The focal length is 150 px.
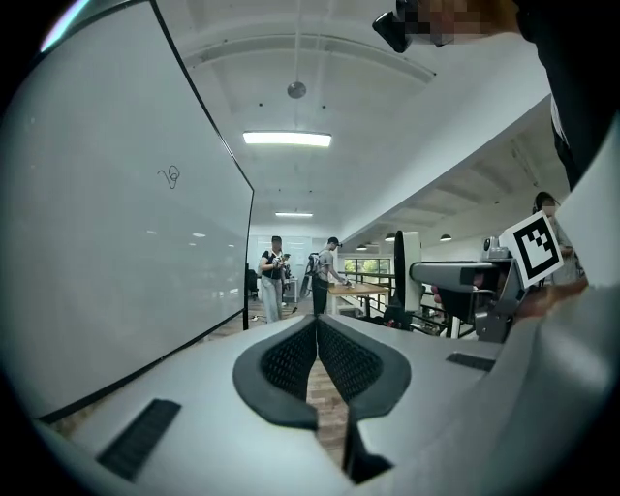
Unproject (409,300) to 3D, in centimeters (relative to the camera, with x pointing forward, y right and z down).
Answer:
(17.5, 13.6, 7.6)

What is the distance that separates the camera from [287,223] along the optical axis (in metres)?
5.75

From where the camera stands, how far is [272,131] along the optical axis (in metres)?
1.57

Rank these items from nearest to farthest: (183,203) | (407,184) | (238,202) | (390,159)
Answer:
(183,203) < (238,202) < (407,184) < (390,159)

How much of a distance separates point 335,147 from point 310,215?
2.93 meters

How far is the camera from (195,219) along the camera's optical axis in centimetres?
48.5

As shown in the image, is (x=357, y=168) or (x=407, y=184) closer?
(x=407, y=184)

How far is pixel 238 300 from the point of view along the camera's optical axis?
892 mm

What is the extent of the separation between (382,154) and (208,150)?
3.38 metres

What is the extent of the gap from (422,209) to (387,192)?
3.06 m

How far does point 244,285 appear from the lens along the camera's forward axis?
1.00 metres

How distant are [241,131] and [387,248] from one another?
5.86 metres

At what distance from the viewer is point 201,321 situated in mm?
506

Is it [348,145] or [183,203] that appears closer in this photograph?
[183,203]

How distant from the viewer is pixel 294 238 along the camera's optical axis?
565.8 centimetres

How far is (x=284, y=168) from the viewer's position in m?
3.41

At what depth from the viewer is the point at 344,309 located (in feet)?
9.62

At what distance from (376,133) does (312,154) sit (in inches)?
55.50

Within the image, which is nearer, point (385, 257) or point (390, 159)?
point (390, 159)

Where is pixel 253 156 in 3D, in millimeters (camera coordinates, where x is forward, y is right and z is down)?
(2903, -1333, -2071)

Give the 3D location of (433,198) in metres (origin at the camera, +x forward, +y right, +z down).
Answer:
(3.719, 3.858, -1.547)

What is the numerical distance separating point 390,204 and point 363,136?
144.6 centimetres

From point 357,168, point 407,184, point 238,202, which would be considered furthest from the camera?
point 357,168
